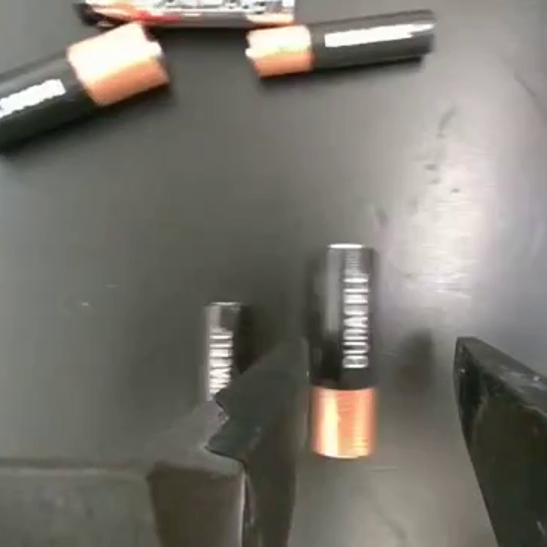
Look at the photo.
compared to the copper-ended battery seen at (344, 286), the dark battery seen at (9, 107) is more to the left in this shot.
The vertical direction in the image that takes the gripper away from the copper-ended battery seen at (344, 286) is down.
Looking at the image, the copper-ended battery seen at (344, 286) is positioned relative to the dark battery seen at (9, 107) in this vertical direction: down.
